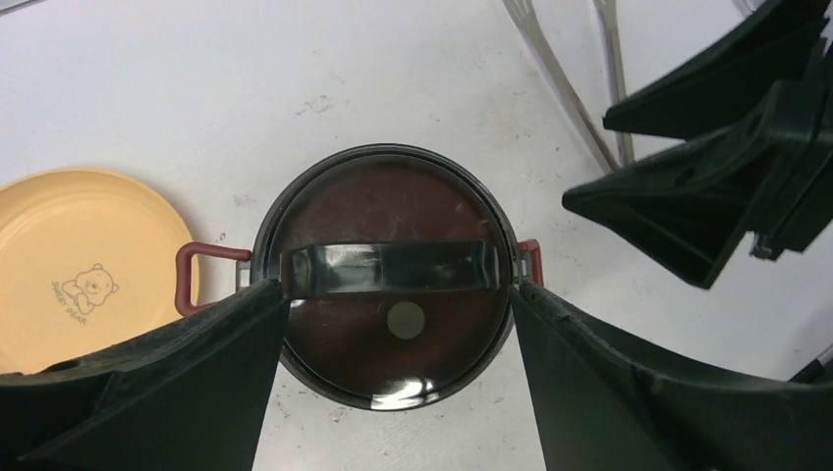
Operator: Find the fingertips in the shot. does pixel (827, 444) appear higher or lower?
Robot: Lower.
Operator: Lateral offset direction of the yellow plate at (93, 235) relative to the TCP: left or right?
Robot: Left.
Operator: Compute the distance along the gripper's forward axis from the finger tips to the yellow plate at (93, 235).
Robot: Roughly 15.2 cm.
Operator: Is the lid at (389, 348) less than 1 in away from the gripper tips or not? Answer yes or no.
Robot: No
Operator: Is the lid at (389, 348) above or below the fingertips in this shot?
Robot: Below.
